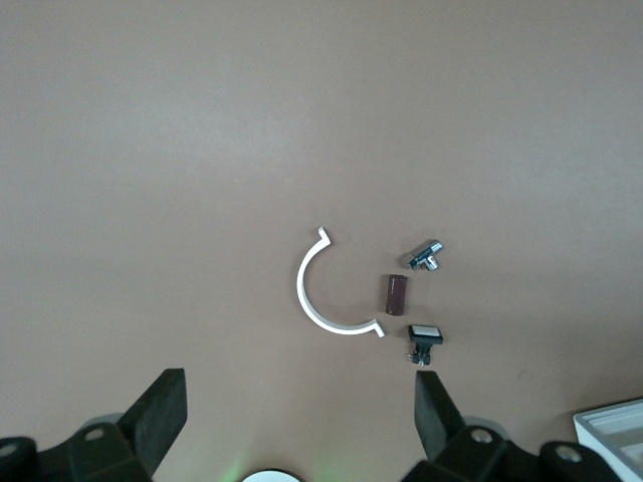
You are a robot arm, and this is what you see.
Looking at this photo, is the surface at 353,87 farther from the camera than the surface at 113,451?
yes
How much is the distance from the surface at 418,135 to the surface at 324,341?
368mm
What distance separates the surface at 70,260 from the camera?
656mm
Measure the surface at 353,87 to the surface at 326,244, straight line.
245mm
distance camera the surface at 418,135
601mm
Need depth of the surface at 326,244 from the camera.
614mm
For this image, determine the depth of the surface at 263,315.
654mm
